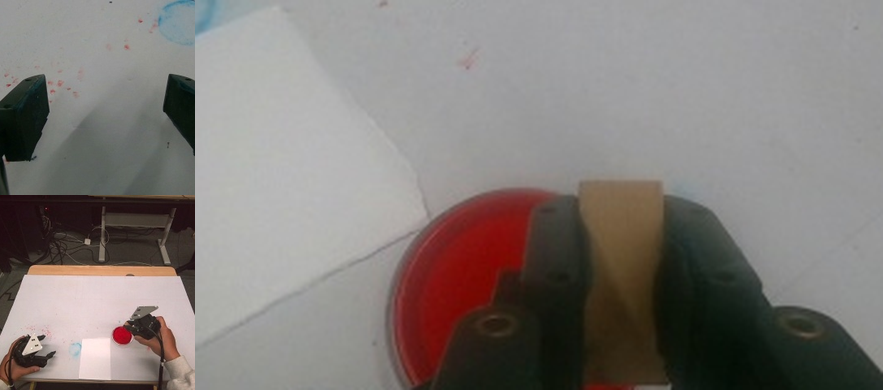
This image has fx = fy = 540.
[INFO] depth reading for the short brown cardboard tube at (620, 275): 9.6 cm
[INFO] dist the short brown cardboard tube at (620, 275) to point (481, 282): 7.3 cm
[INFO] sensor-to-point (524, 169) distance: 19.3 cm
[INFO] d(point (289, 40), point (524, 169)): 10.2 cm
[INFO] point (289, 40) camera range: 21.1 cm
